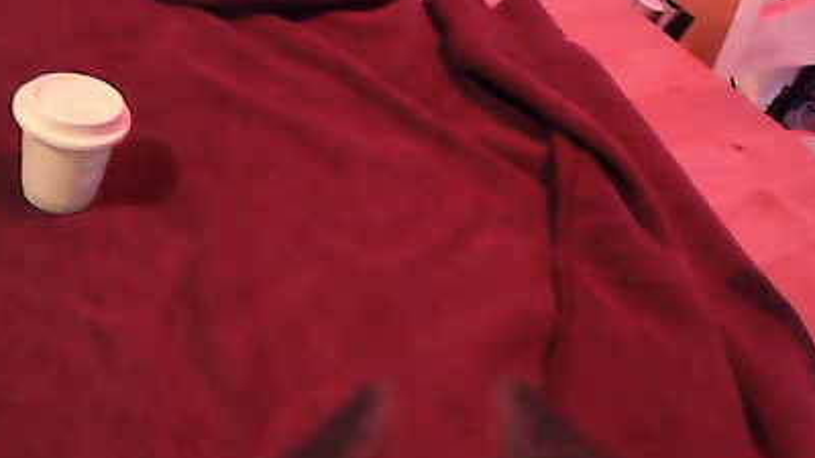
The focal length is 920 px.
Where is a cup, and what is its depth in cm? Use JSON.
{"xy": [70, 115], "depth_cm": 29.7}
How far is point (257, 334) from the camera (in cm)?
30.9
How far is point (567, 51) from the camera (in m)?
0.510
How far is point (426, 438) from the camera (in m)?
0.299
